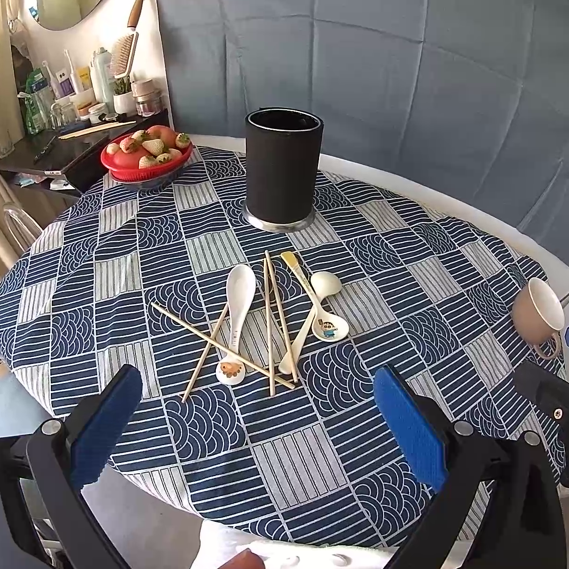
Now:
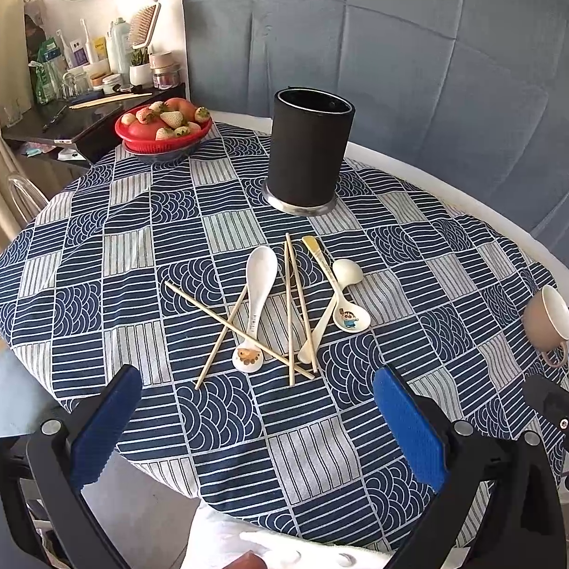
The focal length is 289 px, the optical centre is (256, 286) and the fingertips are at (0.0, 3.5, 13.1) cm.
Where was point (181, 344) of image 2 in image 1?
[168, 361]
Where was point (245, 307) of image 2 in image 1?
[227, 323]
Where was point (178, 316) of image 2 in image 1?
[164, 335]
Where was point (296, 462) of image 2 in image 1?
[282, 469]
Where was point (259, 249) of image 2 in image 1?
[238, 268]
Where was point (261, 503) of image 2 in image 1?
[251, 510]
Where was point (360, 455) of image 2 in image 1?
[345, 462]
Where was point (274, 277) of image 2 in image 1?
[254, 293]
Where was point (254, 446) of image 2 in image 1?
[239, 454]
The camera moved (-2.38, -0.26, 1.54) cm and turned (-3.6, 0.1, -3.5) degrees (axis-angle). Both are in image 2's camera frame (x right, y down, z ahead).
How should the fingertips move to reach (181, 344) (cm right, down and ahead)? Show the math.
Match in image 1: (168, 361)
Lens distortion: too large to triangulate
Estimated depth ≈ 29.0 cm
Right of the camera ≈ -7.7 cm
Down from the camera ≈ 6.1 cm
From the fingertips = (right, down, depth) − fingertips = (-7.7, 6.1, 29.0) − (0.0, 3.5, 13.1) = (-7.7, 2.6, 15.9) cm
Between the fingers? no
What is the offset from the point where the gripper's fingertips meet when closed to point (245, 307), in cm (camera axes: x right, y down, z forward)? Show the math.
Match in image 1: (227, 323)
Lens distortion: small
Corrected for the turn = (227, 323) rotated by (3.6, -0.1, 3.5) degrees = (225, 303)
Shift in x = 225 − 245 = -20 px
Pixels from centre = 225 − 256 = -31 px
Depth = (focal length × move right − pixels from centre × move ahead) / shift = (289 × (-2.38) − (-31) × 1.54) / (-20) = (-687.82 − (-47.74)) / (-20) = -640.08 / (-20) = 32.0 cm
Right of the camera = (x − centre x) × depth / focal length = (245 − 256) × 32.0 / 289 = -1.2 cm
Down from the camera = (y − centre y) × depth / focal length = (307 − 286) × 32.0 / 289 = 2.3 cm
From the fingertips = (right, down, depth) − fingertips = (-1.2, 2.3, 32.0) − (0.0, 3.5, 13.1) = (-1.2, -1.2, 18.9) cm
Between the fingers? no
